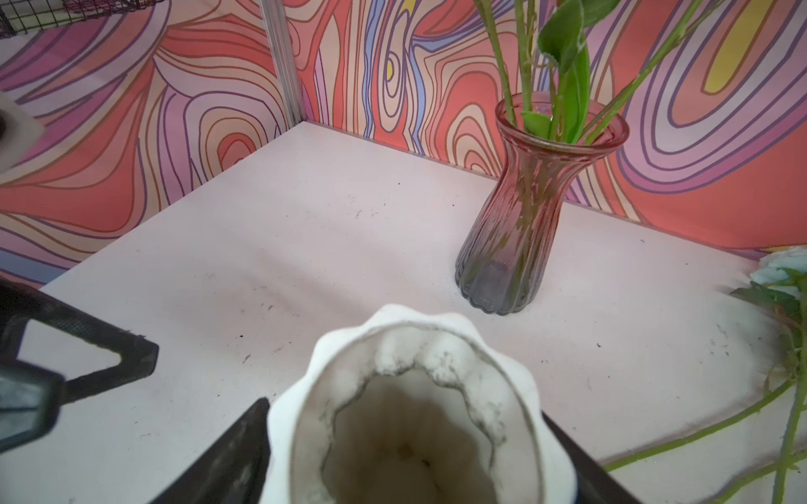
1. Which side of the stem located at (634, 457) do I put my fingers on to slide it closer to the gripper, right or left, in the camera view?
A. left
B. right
B. right
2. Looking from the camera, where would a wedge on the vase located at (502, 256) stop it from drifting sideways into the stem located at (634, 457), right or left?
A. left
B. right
B. right
